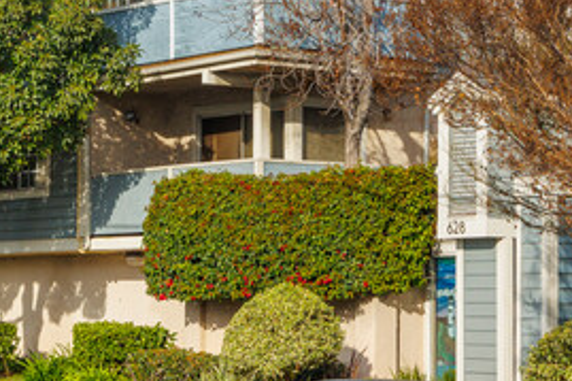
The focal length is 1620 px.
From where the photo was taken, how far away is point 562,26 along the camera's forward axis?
1594 cm

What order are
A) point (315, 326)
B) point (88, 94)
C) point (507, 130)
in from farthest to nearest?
1. point (88, 94)
2. point (315, 326)
3. point (507, 130)

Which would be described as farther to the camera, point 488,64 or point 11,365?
point 11,365

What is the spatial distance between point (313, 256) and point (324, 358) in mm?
2279

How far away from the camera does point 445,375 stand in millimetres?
22974

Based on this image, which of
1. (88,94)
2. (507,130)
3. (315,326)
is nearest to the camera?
(507,130)

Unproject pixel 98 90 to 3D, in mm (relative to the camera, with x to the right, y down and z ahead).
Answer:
(-3264, -1743, 28123)

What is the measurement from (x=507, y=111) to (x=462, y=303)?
5265mm

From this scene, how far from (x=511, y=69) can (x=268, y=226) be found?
28.3 feet

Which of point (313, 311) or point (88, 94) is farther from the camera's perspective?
point (88, 94)

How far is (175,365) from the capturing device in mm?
24515

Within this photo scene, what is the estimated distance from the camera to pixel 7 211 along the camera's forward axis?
1203 inches

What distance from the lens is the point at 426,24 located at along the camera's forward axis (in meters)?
16.7

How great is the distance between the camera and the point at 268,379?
2183 cm

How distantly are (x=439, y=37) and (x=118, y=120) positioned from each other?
13.8m

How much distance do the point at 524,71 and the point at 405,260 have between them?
24.5ft

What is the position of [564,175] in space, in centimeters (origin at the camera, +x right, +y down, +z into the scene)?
(267, -14, 1555)

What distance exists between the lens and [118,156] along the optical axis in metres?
29.5

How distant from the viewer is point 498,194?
712 inches

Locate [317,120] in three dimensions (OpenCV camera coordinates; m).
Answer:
(0.55, -1.21, 27.74)

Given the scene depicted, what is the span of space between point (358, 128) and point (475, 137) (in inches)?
205

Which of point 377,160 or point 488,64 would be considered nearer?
point 488,64
